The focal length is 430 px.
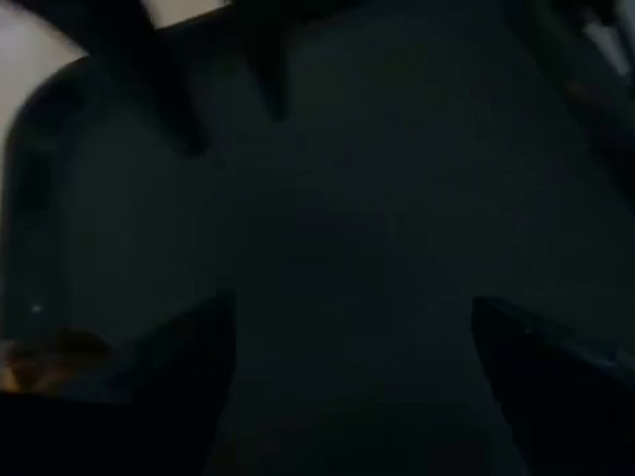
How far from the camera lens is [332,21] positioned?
30.1 cm

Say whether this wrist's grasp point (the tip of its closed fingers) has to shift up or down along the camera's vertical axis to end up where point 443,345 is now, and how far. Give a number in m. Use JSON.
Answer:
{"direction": "down", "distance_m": 0.032}

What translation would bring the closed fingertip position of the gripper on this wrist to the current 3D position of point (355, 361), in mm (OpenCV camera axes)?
(6, 40, 98)

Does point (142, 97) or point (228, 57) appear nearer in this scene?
point (142, 97)

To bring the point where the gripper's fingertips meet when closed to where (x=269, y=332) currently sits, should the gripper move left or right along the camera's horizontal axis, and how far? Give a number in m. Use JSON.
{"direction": "left", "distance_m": 0.037}

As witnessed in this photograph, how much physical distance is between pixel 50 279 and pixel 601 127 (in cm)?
32.8

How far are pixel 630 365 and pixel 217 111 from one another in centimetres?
27.0

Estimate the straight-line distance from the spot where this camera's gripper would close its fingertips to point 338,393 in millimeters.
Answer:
108

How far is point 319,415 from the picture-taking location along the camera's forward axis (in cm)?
20.0

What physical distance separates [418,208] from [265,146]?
0.340 ft

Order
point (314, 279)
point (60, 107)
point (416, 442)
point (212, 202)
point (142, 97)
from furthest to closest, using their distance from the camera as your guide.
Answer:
point (60, 107), point (212, 202), point (314, 279), point (416, 442), point (142, 97)

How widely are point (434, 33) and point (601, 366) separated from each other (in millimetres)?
268

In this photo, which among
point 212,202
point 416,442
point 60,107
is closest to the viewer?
point 416,442

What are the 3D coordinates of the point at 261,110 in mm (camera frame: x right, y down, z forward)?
(-37, -84, 282)

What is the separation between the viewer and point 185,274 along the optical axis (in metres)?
0.242

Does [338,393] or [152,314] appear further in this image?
[152,314]

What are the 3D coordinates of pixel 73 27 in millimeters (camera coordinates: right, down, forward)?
(-71, -62, 126)

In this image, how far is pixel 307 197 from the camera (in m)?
0.250

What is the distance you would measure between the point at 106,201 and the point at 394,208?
18.2cm

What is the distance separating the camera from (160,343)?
75 mm

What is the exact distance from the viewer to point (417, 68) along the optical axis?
0.901ft

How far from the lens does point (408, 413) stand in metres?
0.194

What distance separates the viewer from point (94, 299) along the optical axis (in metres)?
0.246

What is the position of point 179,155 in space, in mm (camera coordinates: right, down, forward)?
(-90, -54, 280)

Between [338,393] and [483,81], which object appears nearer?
[338,393]

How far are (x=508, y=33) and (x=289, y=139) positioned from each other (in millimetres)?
157

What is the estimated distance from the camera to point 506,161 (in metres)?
0.238
